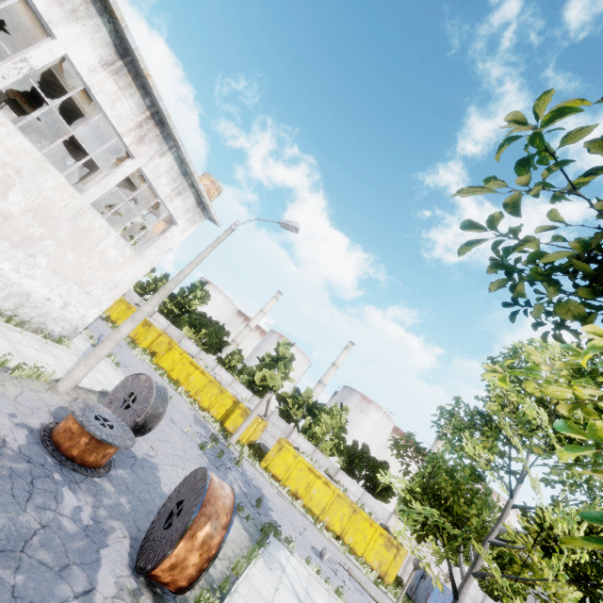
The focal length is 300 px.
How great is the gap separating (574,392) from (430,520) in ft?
26.2

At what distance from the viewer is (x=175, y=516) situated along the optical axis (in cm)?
648

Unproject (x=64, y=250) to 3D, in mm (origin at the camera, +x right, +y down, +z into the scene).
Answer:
(-9646, -2090, 12273)

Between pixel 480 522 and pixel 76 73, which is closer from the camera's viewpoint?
pixel 480 522

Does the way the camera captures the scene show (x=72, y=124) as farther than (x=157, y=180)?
Yes

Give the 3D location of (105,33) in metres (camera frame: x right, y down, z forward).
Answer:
(-6.33, -8.68, 9.76)

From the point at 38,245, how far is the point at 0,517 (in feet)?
32.7

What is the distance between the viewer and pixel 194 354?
36.2 m

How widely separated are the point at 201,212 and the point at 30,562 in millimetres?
15340

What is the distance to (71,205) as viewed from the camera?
1161 cm

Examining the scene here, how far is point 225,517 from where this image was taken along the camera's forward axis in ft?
20.7

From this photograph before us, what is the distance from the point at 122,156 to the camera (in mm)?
14914

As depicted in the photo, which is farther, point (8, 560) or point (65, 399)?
point (65, 399)

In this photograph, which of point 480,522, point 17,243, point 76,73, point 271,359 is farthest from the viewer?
point 271,359

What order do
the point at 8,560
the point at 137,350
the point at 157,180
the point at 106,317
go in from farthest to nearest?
the point at 106,317 > the point at 137,350 > the point at 157,180 > the point at 8,560

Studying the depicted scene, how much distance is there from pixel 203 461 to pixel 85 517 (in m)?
9.29

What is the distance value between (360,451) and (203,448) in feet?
79.1

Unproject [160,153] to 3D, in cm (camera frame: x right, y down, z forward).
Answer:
(-622, -655, 1330)

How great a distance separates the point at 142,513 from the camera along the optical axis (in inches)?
307

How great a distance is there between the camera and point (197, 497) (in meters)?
6.35

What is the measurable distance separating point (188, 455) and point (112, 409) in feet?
16.4

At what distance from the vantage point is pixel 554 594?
6668 millimetres

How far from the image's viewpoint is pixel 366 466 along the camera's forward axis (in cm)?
3553
